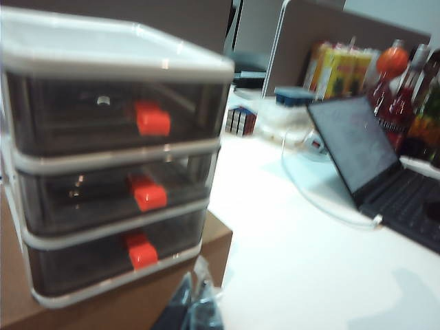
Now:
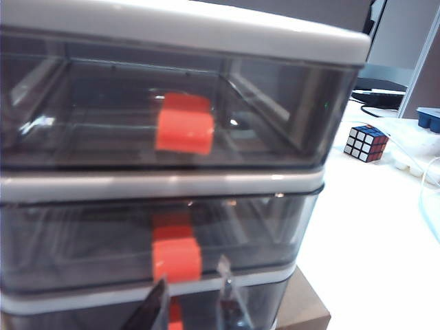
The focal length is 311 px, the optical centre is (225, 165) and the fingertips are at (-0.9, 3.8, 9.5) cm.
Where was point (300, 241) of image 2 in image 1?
[210, 183]
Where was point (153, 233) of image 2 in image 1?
[130, 186]
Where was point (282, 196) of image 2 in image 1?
[198, 156]
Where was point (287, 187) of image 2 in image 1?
[202, 150]
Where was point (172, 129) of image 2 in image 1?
[146, 122]
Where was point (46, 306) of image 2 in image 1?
[70, 241]
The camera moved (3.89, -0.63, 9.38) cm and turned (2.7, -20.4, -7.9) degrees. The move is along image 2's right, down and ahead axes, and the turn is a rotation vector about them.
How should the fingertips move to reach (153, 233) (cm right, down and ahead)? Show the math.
In image 1: (130, 186)
Lens distortion: small
With the camera's turn undone = (130, 186) rotated by (-2.7, 20.4, 7.9) degrees = (240, 194)
Shift in x = 240 - 153 = 87 px
Pixels from centre = 240 - 225 = 15 px
Depth = (focal length × move right - pixels from centre × move ahead) / shift = (311 × 3.89 - 15 × 9.38) / 87 = (1209.79 - 140.7) / 87 = 1069.09 / 87 = 12.3 cm
Right of the camera = (x - centre x) × depth / focal length = (153 - 225) × 12.3 / 311 = -2.8 cm
Down from the camera = (y - centre y) × depth / focal length = (233 - 165) × 12.3 / 311 = 2.7 cm
Offset = (right, down, depth) - fingertips = (-2.8, 2.7, 12.3) - (-0.9, 3.8, 9.5) = (-1.9, -1.1, 2.8) cm
Between the fingers? no
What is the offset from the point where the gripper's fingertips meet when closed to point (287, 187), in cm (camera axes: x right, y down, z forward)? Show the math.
In image 1: (202, 150)
Lens distortion: small
With the camera's turn undone = (202, 150) rotated by (-2.7, 20.4, 7.9) degrees = (316, 169)
Shift in x = 316 - 287 = 29 px
Pixels from centre = 316 - 225 = 91 px
Depth = (focal length × move right - pixels from centre × move ahead) / shift = (311 × 3.89 - 91 × 9.38) / 29 = (1209.79 - 853.58) / 29 = 356.21 / 29 = 12.3 cm
Right of the camera = (x - centre x) × depth / focal length = (287 - 225) × 12.3 / 311 = 2.5 cm
Down from the camera = (y - centre y) × depth / focal length = (187 - 165) × 12.3 / 311 = 0.9 cm
Offset = (right, down, depth) - fingertips = (2.5, 0.9, 12.3) - (-0.9, 3.8, 9.5) = (3.4, -2.9, 2.8) cm
Between the fingers? no
